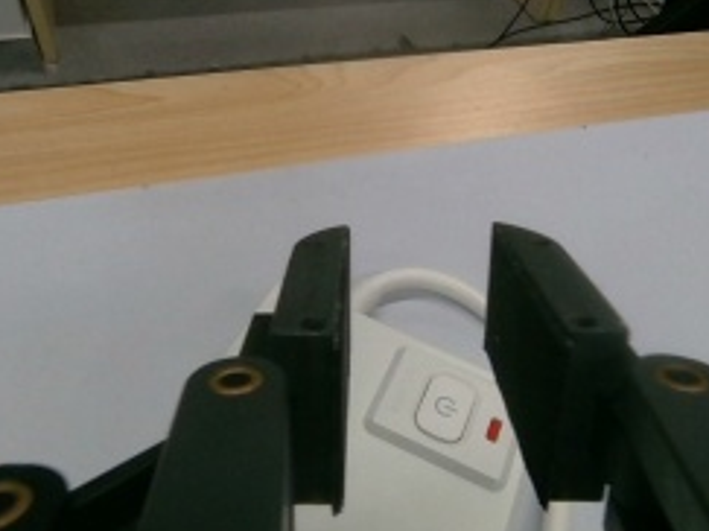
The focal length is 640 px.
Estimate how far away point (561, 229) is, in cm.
25.6
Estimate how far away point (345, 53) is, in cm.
143.9
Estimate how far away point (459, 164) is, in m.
0.275
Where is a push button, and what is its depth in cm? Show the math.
Position in the image: (442, 409)
Endpoints: (433, 439), (457, 379)
Size in the image = sqrt((457 - 433)^2 + (439 - 379)^2) = 65 px
True size: about 1.8 cm
Depth = focal length * true size / size in the image = 640 * 1.8 / 65 = 17.7 cm
